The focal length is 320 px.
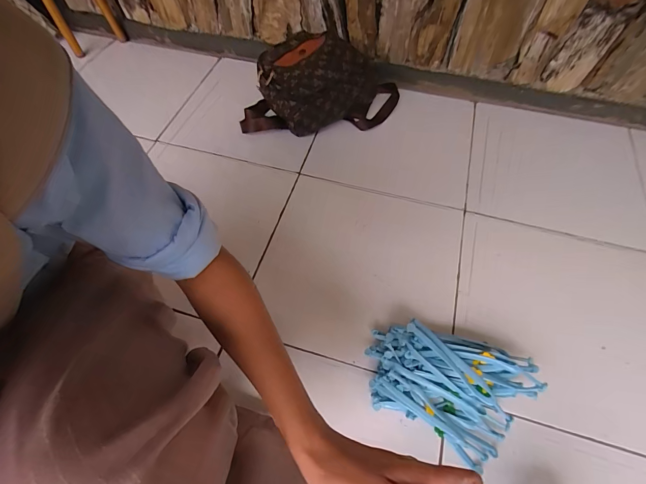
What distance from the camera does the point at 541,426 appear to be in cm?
51.4

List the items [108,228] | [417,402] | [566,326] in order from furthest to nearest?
[566,326], [417,402], [108,228]

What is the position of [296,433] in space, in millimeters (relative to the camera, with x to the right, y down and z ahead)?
(-19, 142, 238)

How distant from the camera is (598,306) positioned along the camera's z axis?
616 mm

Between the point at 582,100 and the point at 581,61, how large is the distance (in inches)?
4.14

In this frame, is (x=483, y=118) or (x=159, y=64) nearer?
(x=483, y=118)

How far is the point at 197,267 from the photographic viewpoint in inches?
11.29

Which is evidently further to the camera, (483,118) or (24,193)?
(483,118)

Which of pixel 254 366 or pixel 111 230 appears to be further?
pixel 254 366

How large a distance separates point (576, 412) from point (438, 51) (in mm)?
834

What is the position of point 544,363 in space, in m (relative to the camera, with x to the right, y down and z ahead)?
(0.388, 0.214, 0.566)

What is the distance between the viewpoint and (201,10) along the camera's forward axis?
0.898m

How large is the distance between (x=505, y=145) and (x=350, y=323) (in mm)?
748

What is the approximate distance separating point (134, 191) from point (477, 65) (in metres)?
0.920

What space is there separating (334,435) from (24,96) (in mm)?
279

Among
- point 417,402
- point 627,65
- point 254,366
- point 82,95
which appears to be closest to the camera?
point 82,95

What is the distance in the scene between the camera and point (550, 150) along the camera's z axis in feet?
3.027

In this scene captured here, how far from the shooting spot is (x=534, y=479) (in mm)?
472

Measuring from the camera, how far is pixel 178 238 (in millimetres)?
271

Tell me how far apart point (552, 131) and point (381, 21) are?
1.821 feet

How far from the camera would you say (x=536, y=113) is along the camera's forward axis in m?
0.879

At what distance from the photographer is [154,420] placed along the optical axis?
176mm

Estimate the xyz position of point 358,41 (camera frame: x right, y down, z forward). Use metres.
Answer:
(0.095, -0.532, 0.854)
